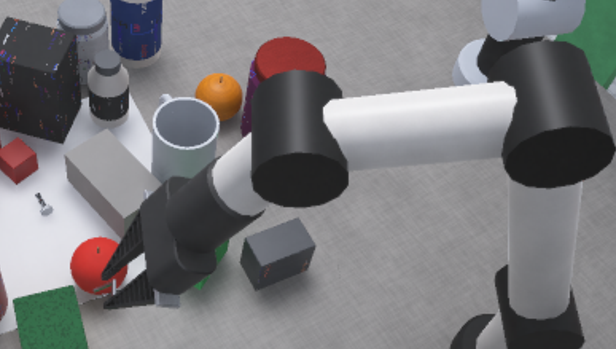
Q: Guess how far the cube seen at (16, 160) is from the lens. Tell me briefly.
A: That's 0.901 meters.
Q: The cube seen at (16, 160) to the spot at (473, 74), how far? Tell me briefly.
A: The distance is about 0.588 meters.
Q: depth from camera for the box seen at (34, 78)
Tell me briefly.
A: 0.874 meters or so.
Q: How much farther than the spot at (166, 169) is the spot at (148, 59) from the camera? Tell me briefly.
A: The spot at (148, 59) is farther by 0.163 meters.
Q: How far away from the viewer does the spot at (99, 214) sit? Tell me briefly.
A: Roughly 0.915 meters from the viewpoint.
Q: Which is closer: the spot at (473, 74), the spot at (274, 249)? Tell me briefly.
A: The closer one is the spot at (274, 249).
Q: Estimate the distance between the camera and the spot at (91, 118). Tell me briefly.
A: 0.992 meters.
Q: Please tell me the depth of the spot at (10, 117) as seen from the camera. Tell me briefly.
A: About 0.939 meters.
